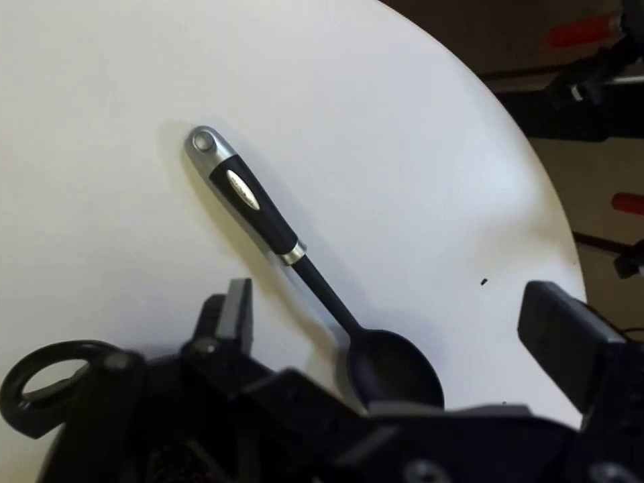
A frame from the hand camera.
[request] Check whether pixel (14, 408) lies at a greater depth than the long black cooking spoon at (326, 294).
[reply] no
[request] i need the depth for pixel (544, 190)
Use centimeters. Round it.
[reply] 48 centimeters
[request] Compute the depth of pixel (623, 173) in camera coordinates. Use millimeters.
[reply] 1601 millimeters
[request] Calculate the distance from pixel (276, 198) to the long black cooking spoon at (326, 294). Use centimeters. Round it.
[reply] 9 centimeters
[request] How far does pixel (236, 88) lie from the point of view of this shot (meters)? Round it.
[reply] 0.39 meters
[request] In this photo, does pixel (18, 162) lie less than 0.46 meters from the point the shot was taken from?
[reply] yes
